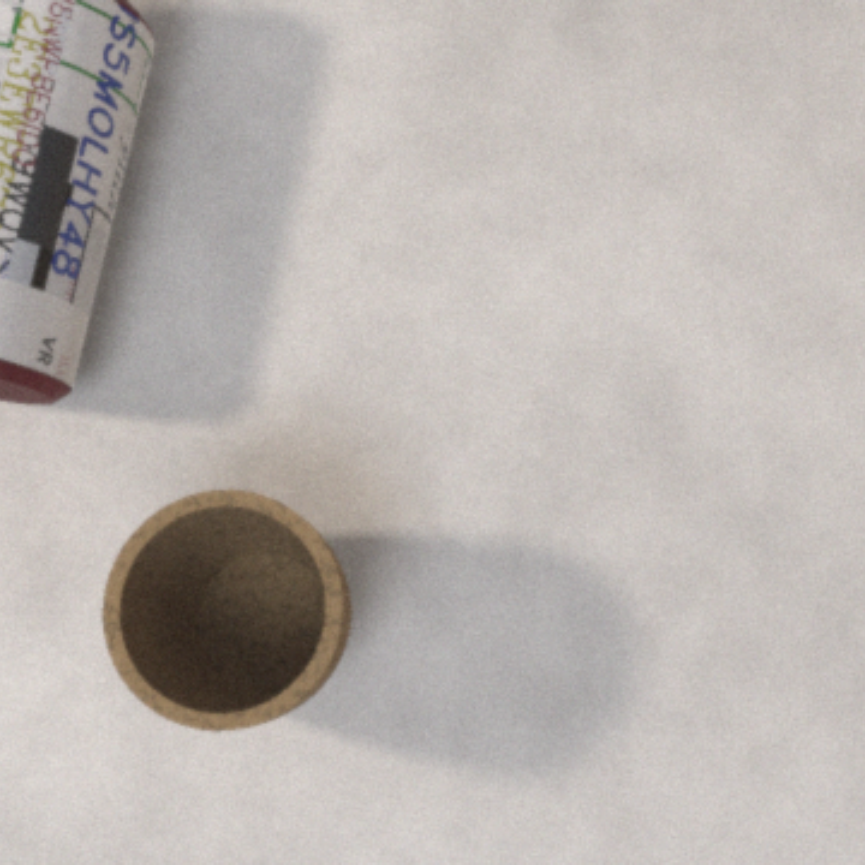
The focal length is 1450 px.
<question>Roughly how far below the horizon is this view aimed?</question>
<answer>approximately 80°</answer>
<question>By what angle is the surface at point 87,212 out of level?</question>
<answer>approximately 72°</answer>
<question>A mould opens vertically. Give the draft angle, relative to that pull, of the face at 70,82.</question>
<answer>approximately 48°</answer>
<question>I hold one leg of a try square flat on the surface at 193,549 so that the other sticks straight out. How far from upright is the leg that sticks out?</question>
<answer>approximately 83°</answer>
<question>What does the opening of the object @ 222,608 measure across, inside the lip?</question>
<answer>approximately 55 millimeters</answer>
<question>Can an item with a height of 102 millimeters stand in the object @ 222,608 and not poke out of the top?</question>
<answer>nope</answer>
